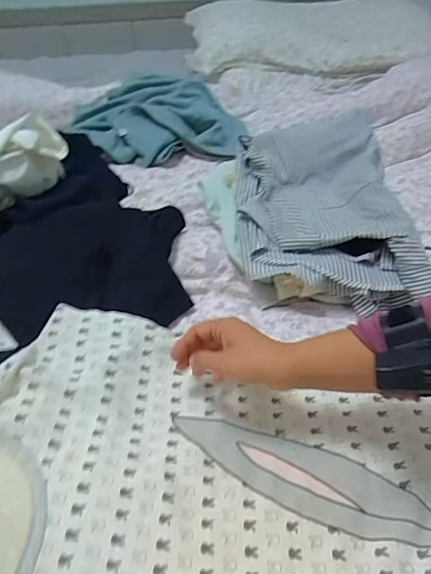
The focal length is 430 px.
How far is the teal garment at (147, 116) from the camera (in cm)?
91.4
